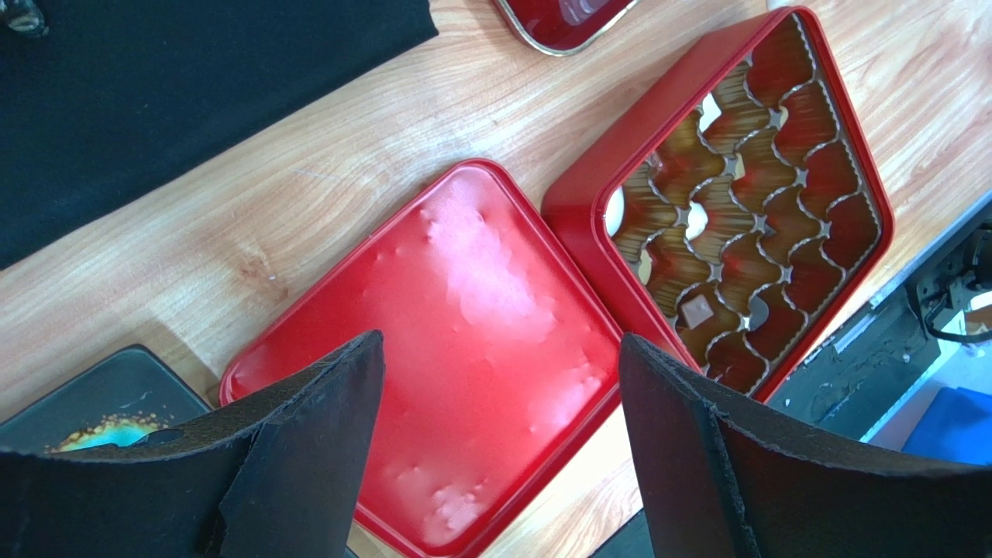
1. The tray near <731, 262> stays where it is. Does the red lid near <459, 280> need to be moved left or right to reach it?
right
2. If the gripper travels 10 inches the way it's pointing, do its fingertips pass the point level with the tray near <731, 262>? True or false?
true
